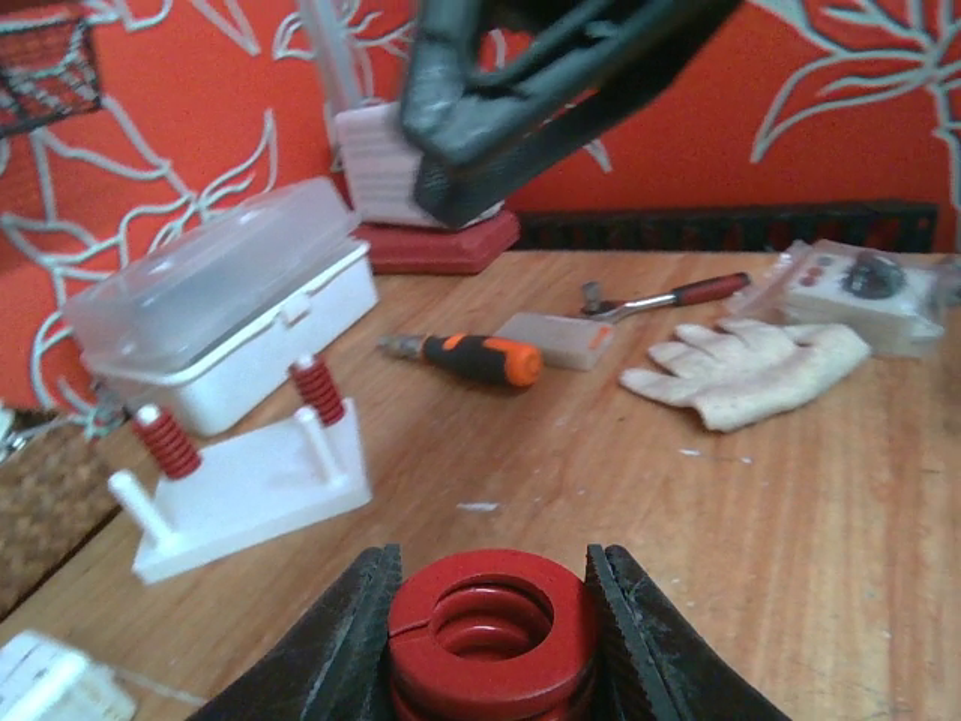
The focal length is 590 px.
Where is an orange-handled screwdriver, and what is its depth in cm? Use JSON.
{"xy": [485, 359], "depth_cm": 46.9}
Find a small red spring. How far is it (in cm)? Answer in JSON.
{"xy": [158, 428], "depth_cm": 43.1}
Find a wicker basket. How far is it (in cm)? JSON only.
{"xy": [54, 496], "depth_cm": 40.2}
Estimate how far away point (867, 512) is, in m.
0.309
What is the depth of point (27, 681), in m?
0.269
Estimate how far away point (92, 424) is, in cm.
59.2
